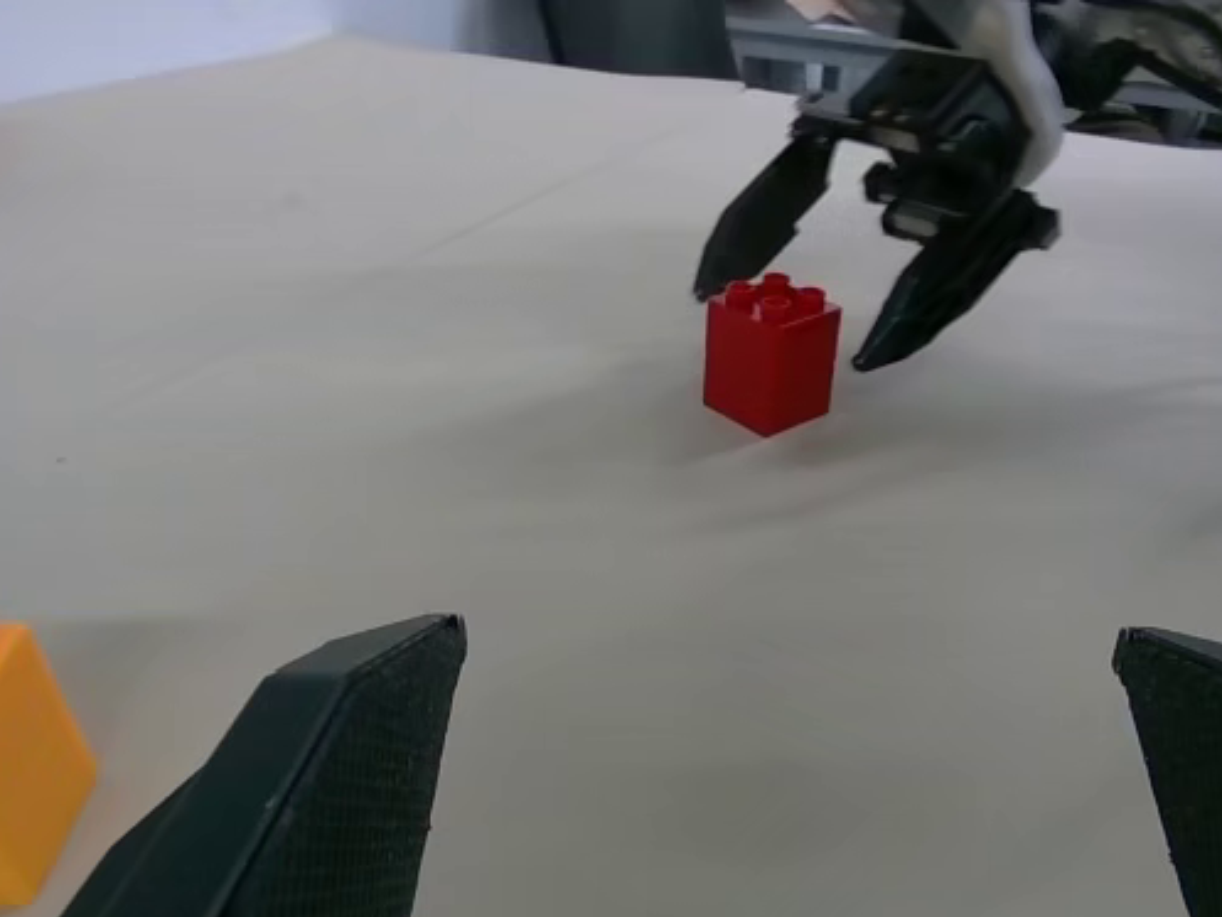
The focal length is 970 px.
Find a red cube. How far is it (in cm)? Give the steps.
Position in the image: (770, 330)
Endpoints: (766, 434), (776, 274)
Apparent span = sqrt((776 - 766)^2 + (434 - 274)^2) = 160 px
Real span ≈ 5.0 cm
Depth = focal length * real span / apparent span = 970 * 5.0 / 160 = 30.3 cm
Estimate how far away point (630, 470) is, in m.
0.297
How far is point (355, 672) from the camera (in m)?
0.077
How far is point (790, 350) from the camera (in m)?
0.300
